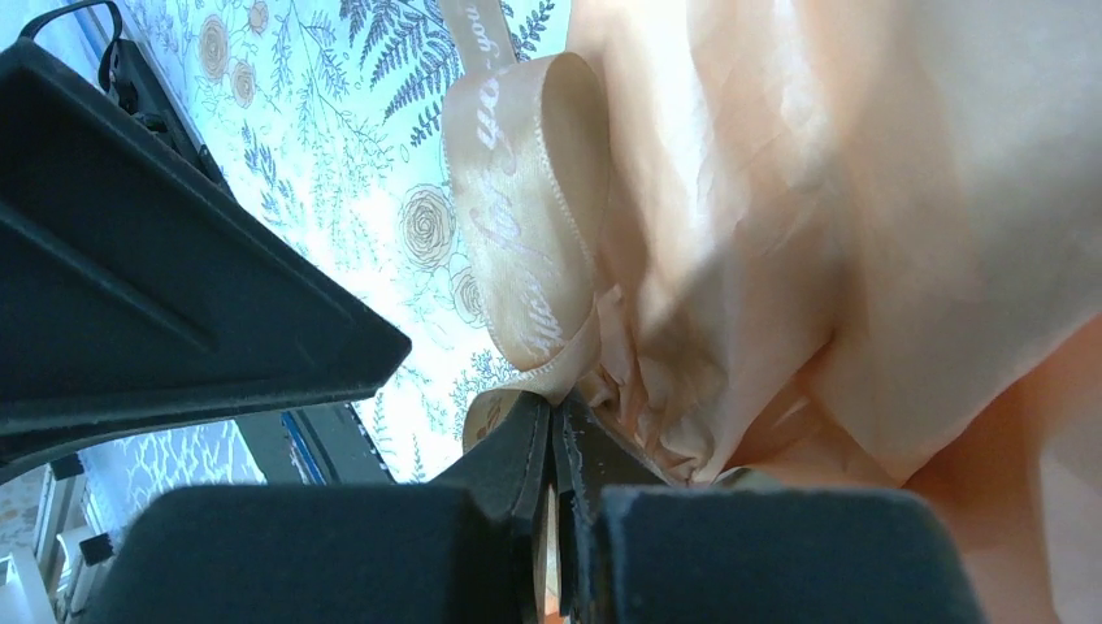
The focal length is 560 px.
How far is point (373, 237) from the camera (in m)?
0.28
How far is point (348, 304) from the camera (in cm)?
11.5
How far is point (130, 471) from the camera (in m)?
0.54
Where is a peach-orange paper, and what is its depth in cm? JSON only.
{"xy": [816, 130], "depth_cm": 8.7}
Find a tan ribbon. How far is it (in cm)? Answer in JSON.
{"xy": [525, 113], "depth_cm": 9.9}
